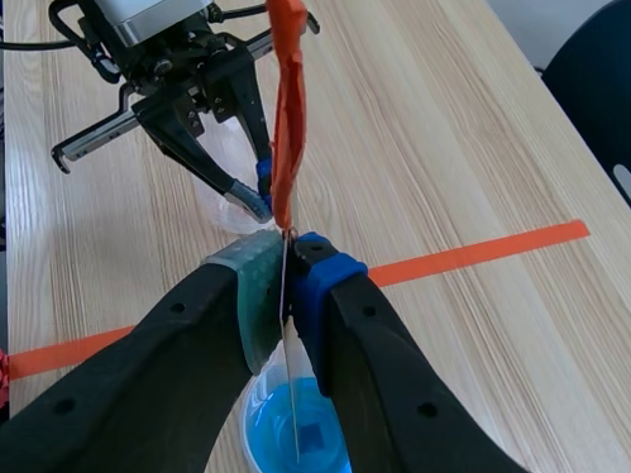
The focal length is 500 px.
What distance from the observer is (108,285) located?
42.7 centimetres

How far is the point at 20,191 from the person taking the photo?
46.6 centimetres

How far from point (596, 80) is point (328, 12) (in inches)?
14.71

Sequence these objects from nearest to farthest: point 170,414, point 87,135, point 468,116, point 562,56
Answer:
point 170,414, point 87,135, point 468,116, point 562,56

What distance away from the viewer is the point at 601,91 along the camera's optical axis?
0.655 metres

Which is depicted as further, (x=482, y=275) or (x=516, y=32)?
(x=516, y=32)

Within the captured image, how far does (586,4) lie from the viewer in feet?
3.133

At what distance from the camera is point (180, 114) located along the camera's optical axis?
26.6 cm

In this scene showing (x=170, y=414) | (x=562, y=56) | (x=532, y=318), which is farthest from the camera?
(x=562, y=56)

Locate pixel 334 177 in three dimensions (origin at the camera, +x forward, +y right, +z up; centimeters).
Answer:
(49.9, 1.9, 5.9)

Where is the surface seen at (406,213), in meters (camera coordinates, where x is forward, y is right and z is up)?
(0.483, 0.089, 0.023)

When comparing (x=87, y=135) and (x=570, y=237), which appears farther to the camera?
(x=570, y=237)

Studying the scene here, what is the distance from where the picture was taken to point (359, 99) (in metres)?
0.555

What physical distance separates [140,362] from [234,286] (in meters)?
0.028

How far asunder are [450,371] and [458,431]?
1.217 feet

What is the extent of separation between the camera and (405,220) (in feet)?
1.571

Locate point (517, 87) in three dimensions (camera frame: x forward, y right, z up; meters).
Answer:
(0.582, 0.242, 0.178)

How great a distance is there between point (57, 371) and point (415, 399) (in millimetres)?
393

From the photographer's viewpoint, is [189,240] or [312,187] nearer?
[189,240]

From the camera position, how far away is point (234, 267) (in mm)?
101

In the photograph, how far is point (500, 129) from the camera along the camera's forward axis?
1.796 feet

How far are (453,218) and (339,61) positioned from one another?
0.238 metres

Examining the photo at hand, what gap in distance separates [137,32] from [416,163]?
35.1 centimetres
